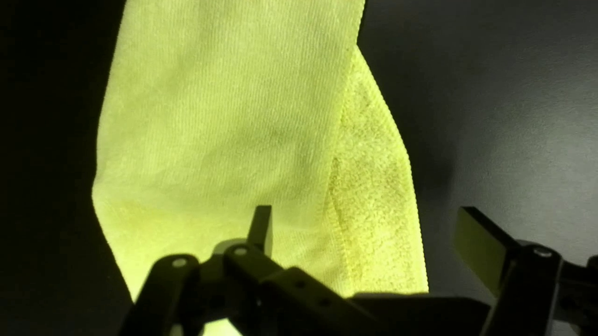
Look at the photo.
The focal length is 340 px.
Operator: Find the distance between point (357, 36) and the camera. (in millimetres) Digits only.
Robot: 186
Operator: camera to the towel at (224, 116) distance pls
(in millimetres) Digits only.
Robot: 187
Operator: Depth estimate for point (256, 86), please. (in millimetres) Digits only.
Robot: 183
Operator: Which is at less depth: point (373, 48) or point (202, 311)?
Robot: point (202, 311)
Operator: depth from camera for point (297, 167)
(in millimetres) Digits only.
Robot: 186
Operator: Say which is nearer to the lens: point (337, 76) or point (65, 121).
Robot: point (337, 76)
